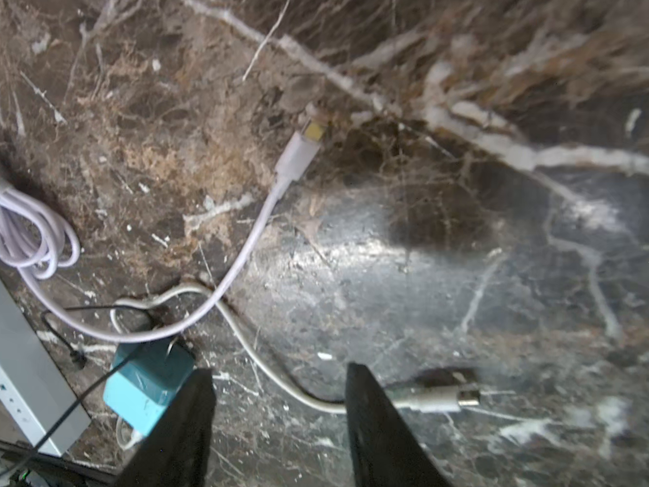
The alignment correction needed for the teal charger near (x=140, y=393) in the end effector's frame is 7.8cm left and 8.3cm down.
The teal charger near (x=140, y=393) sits 12.6cm from the gripper's fingertips.
